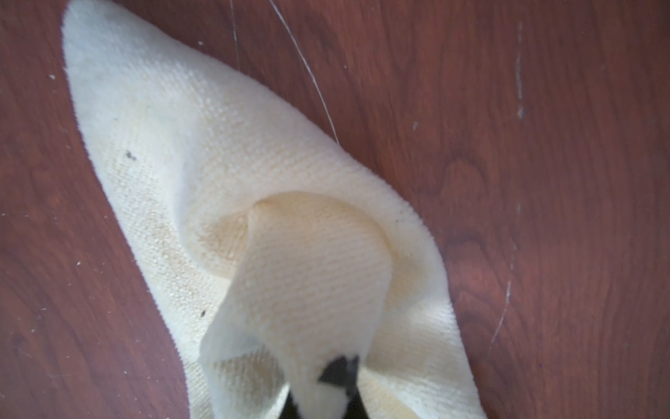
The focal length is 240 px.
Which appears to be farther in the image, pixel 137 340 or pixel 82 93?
pixel 137 340

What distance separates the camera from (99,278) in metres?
0.120

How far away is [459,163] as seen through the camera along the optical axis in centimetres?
10.1

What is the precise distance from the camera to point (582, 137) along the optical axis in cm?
9.7

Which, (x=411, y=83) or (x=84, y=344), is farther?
(x=84, y=344)

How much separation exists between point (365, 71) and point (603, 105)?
90mm

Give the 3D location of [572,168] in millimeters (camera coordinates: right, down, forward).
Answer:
(95, -15, 100)

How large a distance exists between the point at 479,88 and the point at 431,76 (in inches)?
0.74

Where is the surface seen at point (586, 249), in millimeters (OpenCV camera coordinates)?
(107, 16, 107)

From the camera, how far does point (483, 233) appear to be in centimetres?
10.7

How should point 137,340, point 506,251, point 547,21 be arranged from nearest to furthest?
point 547,21 < point 506,251 < point 137,340

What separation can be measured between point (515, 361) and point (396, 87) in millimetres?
133

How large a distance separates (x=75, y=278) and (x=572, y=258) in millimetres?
236

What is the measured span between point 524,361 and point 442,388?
0.166 ft

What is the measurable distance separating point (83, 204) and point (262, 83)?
10.1cm

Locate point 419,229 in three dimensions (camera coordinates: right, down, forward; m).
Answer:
(0.035, 0.008, 0.104)

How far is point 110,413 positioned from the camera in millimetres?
142

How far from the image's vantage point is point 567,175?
0.100 meters

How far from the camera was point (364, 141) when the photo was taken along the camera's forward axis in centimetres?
10.0

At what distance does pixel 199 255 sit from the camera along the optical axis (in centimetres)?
10.3

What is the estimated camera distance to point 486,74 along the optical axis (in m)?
0.093

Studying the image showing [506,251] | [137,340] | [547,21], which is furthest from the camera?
[137,340]
